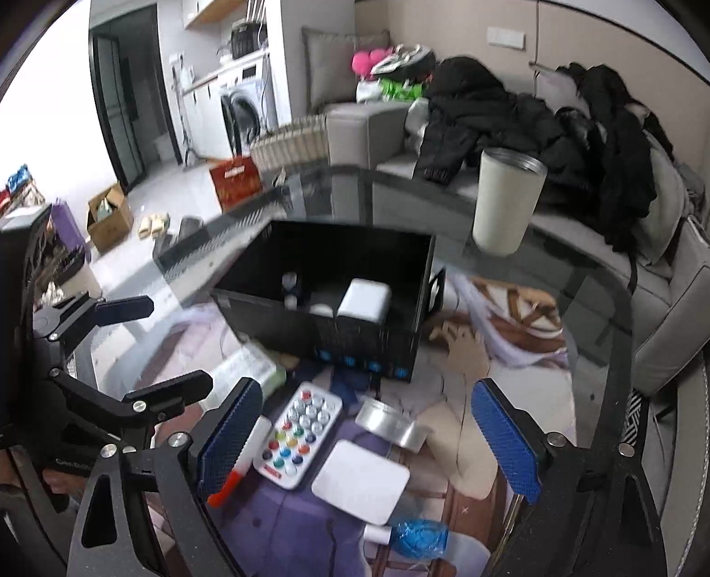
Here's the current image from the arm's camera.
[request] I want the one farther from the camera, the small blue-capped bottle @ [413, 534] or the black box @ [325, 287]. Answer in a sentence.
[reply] Between the small blue-capped bottle @ [413, 534] and the black box @ [325, 287], the object deeper in the scene is the black box.
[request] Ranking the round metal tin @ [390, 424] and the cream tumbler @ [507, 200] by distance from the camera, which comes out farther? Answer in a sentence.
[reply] Comparing the round metal tin @ [390, 424] with the cream tumbler @ [507, 200], the object at greater depth is the cream tumbler.
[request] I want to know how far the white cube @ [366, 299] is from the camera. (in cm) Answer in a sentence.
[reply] By my estimate, the white cube @ [366, 299] is 25.7cm from the camera.
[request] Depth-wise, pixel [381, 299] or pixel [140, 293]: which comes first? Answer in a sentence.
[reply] Between pixel [381, 299] and pixel [140, 293], the one closer to the camera is pixel [381, 299].
